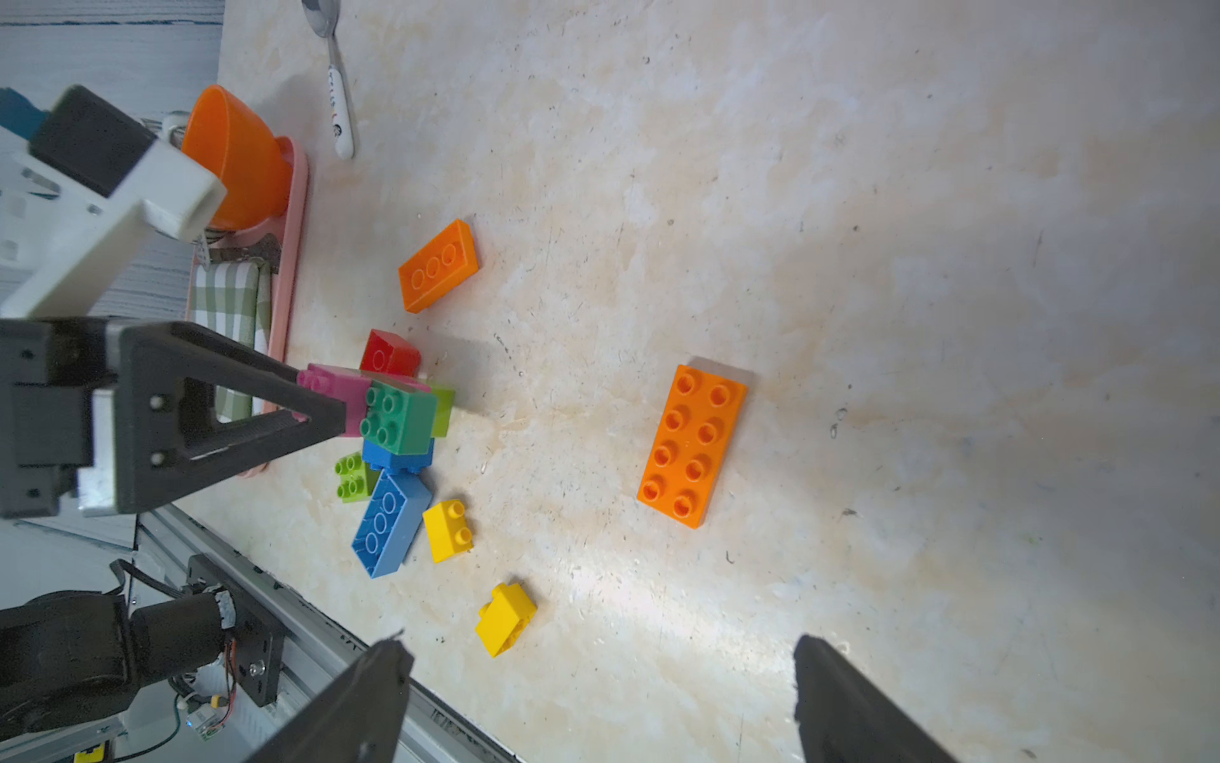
<question>The studs-up orange long brick at pixel (705, 401), length end to end? [centimetres] Use a full sentence.</question>
<answer>The longest measurement of the studs-up orange long brick at pixel (705, 401) is around 6.2 cm.</answer>
